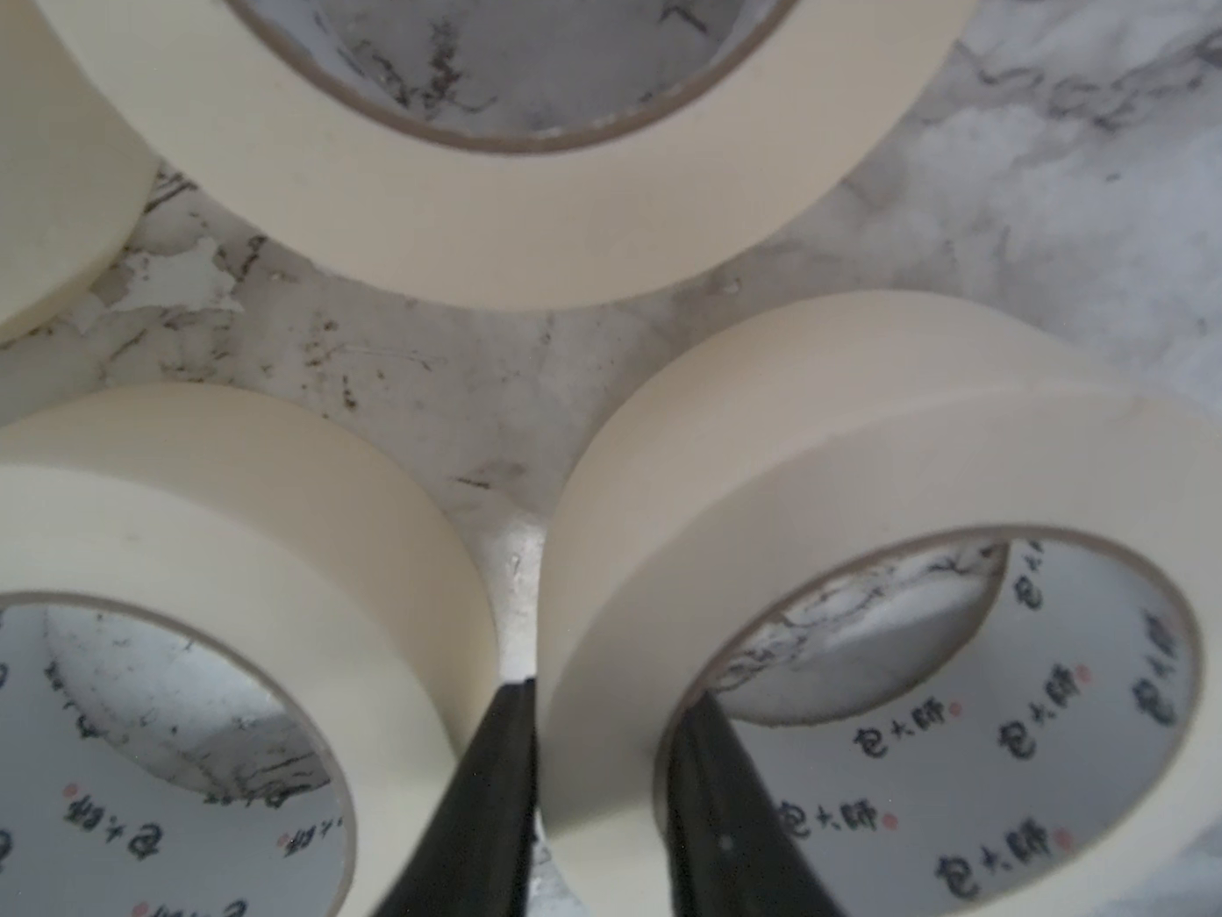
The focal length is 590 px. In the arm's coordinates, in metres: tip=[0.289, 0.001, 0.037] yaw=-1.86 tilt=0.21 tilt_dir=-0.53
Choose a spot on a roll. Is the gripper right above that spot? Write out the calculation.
Roll: pixel (1030, 813)
Spot straight below the gripper: (587, 724)
Error right in the picture ≈ 0.078 m
Error up in the picture ≈ -0.022 m
Picture right, in the arm's axes = (cos(yaw), sin(yaw)) = (cos(-1.86), sin(-1.86)) = (-0.285, -0.958)
Picture up, in the arm's axes = (-sin(yaw), cos(yaw)) = (0.958, -0.285)
Move = error right · picture right + error up · picture up = 0.078 · (-0.285, -0.958) + (-0.022) · (0.958, -0.285) = (-0.043, -0.068) m
New position = tip + move = (0.289, 0.001) + (-0.043, -0.068) = (0.246, -0.067) m
Distance to move = √((-0.043)² + (-0.068)²) = 0.080 m
Lined up (within 0.02 m)? 0.080 ≥ 0.02, so no
